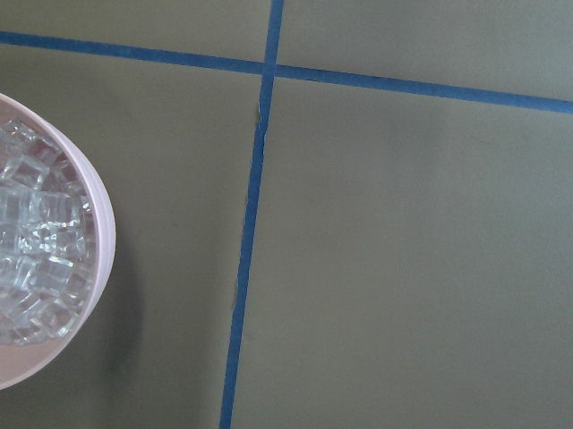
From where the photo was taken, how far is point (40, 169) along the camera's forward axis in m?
0.300

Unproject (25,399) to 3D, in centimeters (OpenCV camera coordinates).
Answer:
(-22.9, 16.4, 36.0)

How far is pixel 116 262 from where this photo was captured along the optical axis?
13.89 inches

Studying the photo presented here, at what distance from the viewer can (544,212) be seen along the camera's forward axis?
0.351 m

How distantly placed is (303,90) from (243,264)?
0.155 meters

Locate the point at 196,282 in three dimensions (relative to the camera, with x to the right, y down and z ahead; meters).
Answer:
(-0.078, 0.060, 0.354)

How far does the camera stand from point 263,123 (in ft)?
1.138

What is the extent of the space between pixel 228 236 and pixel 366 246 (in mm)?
118

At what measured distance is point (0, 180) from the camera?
0.968ft

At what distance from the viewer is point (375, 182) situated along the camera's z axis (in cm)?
35.0

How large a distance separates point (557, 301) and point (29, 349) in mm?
420

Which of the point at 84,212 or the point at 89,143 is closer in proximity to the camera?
the point at 84,212

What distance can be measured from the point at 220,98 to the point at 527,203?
274 mm

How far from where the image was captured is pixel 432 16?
0.342m

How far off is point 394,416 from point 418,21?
0.337 m

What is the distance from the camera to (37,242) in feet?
0.956

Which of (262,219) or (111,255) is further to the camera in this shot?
(262,219)

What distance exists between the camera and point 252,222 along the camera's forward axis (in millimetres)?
352

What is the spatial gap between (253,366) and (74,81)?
28.5 centimetres

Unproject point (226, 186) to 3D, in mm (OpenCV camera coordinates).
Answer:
(-52, -23, 350)

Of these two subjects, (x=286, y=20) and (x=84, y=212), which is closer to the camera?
(x=84, y=212)
